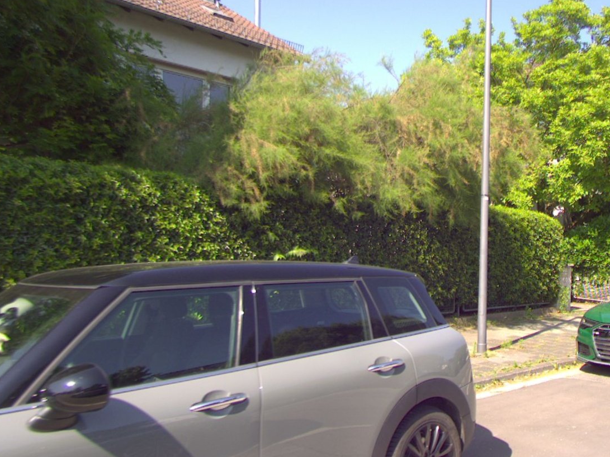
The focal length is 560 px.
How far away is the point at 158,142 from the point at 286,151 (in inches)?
72.0

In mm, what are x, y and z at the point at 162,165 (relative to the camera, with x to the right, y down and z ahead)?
(-1998, -859, 8276)

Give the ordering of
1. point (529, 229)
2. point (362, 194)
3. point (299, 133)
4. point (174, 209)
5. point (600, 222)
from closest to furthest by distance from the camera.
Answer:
point (174, 209) → point (299, 133) → point (362, 194) → point (529, 229) → point (600, 222)

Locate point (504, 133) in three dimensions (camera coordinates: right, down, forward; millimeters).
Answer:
(3326, -1535, 8976)

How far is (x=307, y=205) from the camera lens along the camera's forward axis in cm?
836

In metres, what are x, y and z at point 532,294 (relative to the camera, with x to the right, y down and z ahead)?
(5.07, 1.42, 11.87)

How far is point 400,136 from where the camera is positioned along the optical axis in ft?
29.3

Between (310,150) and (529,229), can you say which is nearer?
(310,150)

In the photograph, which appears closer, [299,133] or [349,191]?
[299,133]

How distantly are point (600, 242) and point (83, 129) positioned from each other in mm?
13341

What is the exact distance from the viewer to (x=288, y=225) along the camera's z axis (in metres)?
8.19

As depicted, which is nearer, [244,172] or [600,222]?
[244,172]

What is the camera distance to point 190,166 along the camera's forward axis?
813 cm

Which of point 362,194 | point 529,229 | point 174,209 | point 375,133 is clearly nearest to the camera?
point 174,209

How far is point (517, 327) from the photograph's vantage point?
1001cm

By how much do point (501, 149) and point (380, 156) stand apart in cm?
190

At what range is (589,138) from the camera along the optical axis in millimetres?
13558

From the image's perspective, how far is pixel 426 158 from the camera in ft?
30.0

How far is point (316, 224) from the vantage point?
841 cm

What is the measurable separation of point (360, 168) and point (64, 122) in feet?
15.9

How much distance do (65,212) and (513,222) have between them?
854cm

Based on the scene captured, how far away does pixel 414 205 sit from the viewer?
9.59 m

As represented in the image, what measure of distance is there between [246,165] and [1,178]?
8.78ft
